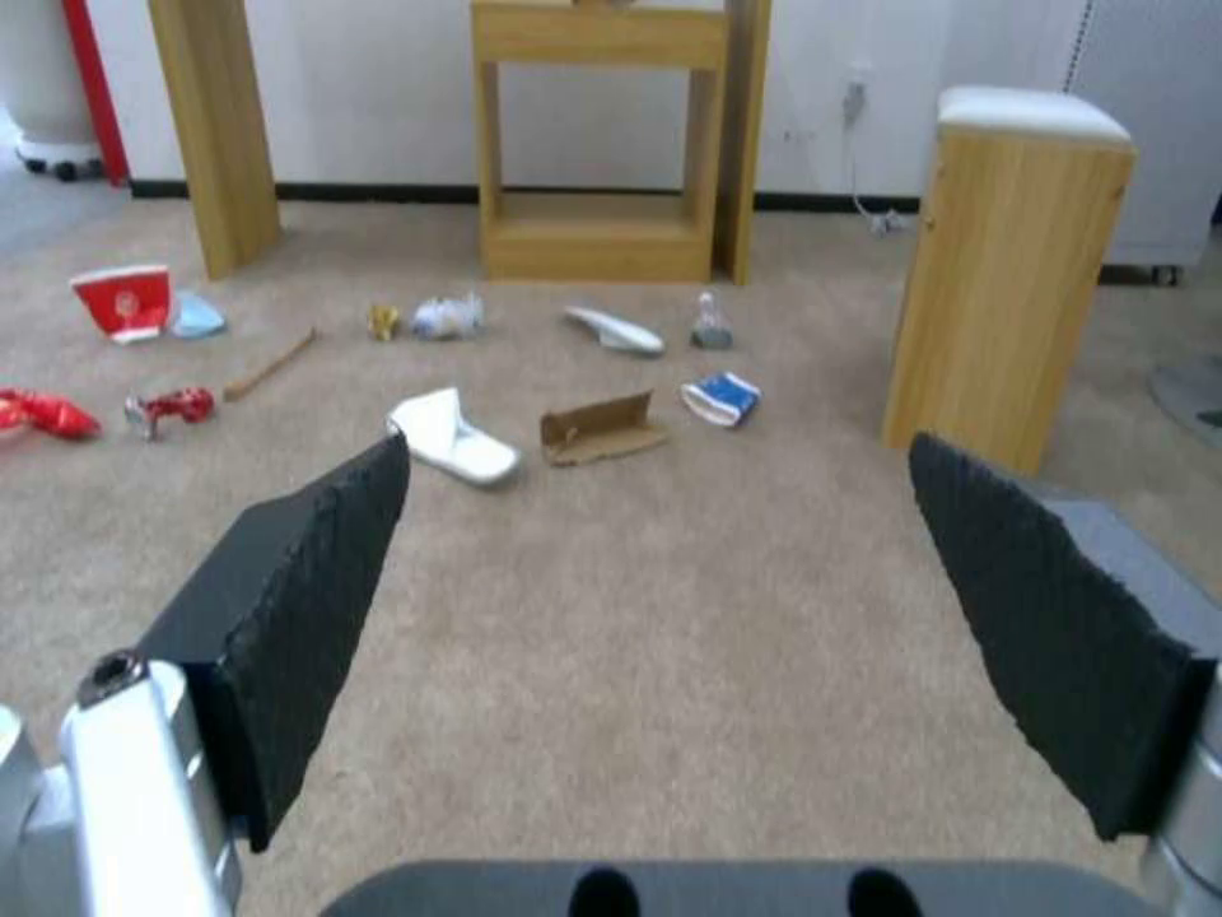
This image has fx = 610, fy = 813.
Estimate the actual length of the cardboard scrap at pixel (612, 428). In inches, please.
~7.4 in

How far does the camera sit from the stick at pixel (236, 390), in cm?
~109.9 cm

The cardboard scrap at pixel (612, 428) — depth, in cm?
~103.5 cm

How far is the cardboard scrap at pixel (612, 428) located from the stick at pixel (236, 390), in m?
~0.688 m

